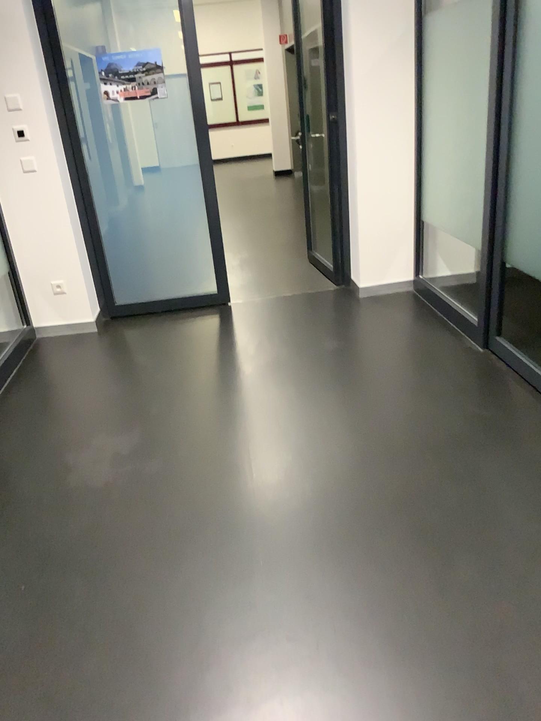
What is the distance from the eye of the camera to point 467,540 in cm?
197

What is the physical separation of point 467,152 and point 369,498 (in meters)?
2.59

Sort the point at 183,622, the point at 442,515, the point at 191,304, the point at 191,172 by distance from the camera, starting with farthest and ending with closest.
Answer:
the point at 191,304
the point at 191,172
the point at 442,515
the point at 183,622

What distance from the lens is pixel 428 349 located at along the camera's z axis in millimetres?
3406

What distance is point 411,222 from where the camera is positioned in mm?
4195

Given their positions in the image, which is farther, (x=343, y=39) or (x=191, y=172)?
(x=191, y=172)

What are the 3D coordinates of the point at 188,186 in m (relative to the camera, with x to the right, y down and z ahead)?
(-0.56, -1.17, 4.19)

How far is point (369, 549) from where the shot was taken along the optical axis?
77.8 inches

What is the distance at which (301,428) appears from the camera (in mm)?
2723

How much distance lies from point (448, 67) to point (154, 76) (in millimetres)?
1846

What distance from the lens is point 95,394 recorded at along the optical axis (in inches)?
128

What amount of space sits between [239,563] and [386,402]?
47.6 inches

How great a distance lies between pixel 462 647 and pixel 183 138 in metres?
3.53

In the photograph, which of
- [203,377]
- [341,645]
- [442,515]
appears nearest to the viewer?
[341,645]

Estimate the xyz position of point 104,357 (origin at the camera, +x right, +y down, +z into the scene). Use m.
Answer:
(-1.03, 0.03, 3.71)

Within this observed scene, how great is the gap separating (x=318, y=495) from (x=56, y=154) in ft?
9.16

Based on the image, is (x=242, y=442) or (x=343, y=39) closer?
(x=242, y=442)

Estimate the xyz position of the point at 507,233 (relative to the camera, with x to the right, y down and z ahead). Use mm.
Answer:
(1187, -593, 2982)

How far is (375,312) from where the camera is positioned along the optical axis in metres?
4.02

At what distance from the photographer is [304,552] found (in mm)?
1990

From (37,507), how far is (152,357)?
1398 millimetres

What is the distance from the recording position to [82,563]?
2.05 m

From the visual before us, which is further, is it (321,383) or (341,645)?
(321,383)
